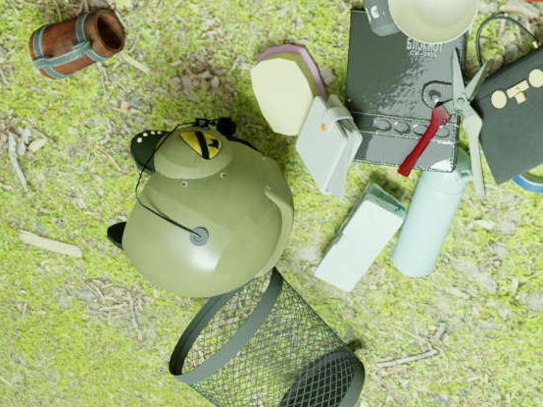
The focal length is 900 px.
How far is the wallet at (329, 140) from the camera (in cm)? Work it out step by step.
Edges: (341, 102), (314, 182)
Physical size across the line of sight ≈ 11.3 cm
Size in pixels = √((341 − 314)² + (182 − 102)²) = 84 px
Distance from the camera = focal length × physical size / size in pixels = 900 × 11.3 / 84 = 121.1 cm
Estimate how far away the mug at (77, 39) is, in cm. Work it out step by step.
Edges: (32, 58), (124, 28)
Physical size across the line of sight ≈ 13.7 cm
Size in pixels = √((124 − 32)² + (58 − 28)²) = 97 px
Distance from the camera = focal length × physical size / size in pixels = 900 × 13.7 / 97 = 127.1 cm
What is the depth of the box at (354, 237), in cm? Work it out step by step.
Edges: (391, 195), (333, 286)
Physical size across the line of sight ≈ 16.1 cm
Size in pixels = √((391 − 333)² + (286 − 195)²) = 108 px
Distance from the camera = focal length × physical size / size in pixels = 900 × 16.1 / 108 = 134.2 cm
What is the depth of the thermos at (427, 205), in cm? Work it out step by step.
Edges: (459, 148), (404, 274)
Physical size across the line of sight ≈ 19.6 cm
Size in pixels = √((459 − 404)² + (274 − 148)²) = 137 px
Distance from the camera = focal length × physical size / size in pixels = 900 × 19.6 / 137 = 128.8 cm
